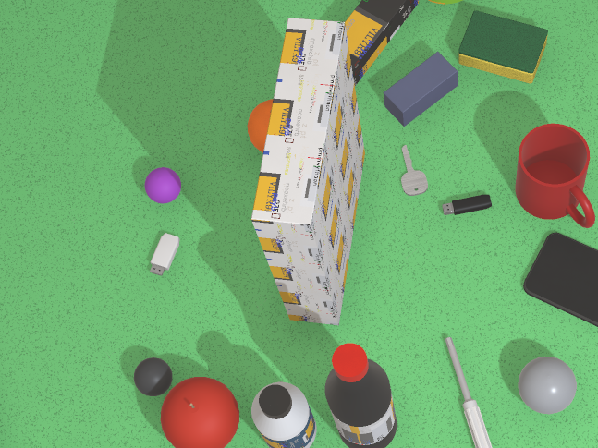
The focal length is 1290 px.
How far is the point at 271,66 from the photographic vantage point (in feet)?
4.853

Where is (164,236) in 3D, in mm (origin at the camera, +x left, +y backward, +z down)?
(145, -1402, 14)

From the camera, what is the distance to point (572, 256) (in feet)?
4.404

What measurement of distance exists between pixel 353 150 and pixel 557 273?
9.77 inches

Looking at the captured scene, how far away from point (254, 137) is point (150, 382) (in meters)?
0.289

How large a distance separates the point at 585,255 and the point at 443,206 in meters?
0.157

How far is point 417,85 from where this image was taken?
1409 millimetres

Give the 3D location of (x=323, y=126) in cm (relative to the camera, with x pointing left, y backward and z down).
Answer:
(-2.2, -113.0, -8.6)

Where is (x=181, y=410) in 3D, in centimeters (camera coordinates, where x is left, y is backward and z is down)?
(11.5, -126.1, 18.2)

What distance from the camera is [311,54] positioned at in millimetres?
1159

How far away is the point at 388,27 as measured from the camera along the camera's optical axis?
144.6 centimetres

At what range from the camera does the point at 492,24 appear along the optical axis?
56.42 inches

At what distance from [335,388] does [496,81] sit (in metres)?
0.460

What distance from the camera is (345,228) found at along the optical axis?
1.320 meters

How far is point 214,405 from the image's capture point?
1.263 meters

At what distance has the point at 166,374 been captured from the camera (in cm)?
132.0
